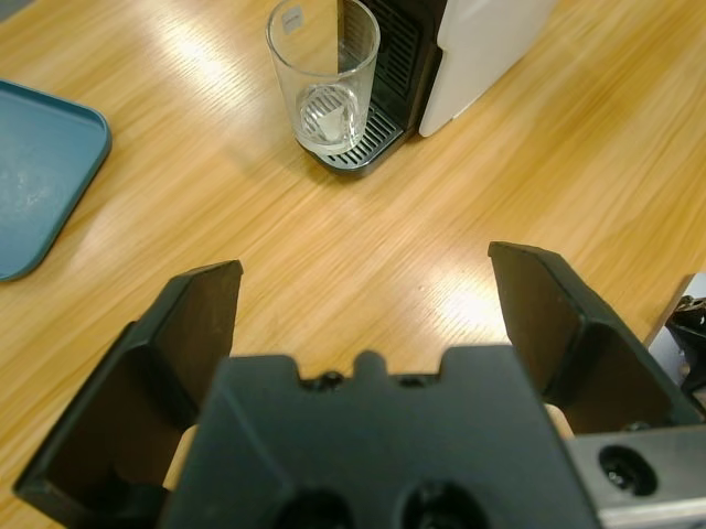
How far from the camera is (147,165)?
0.295 m

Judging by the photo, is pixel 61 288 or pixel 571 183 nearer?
pixel 61 288

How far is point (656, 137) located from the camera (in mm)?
344

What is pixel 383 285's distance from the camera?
11.20 inches

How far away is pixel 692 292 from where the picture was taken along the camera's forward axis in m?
0.292

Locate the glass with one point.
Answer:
(322, 77)

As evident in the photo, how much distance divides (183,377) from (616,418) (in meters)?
0.101

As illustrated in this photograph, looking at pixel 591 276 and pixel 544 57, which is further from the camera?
pixel 544 57

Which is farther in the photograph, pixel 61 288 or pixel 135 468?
pixel 61 288

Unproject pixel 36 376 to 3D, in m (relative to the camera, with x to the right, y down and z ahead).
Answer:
(-0.251, 0.070, 0.248)

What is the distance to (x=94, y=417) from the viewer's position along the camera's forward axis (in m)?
0.062

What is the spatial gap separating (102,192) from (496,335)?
36.7cm

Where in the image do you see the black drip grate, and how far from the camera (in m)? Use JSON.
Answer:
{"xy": [367, 138], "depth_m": 0.287}

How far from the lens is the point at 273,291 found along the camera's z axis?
27.7cm

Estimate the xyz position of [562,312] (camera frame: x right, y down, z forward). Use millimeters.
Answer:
(50, 7, 81)

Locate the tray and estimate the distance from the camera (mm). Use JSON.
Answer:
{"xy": [39, 177], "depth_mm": 282}

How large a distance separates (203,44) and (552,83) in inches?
14.51

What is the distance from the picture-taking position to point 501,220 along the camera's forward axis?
1.008 feet

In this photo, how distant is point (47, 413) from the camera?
0.242 m

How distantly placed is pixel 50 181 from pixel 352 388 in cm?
37.2
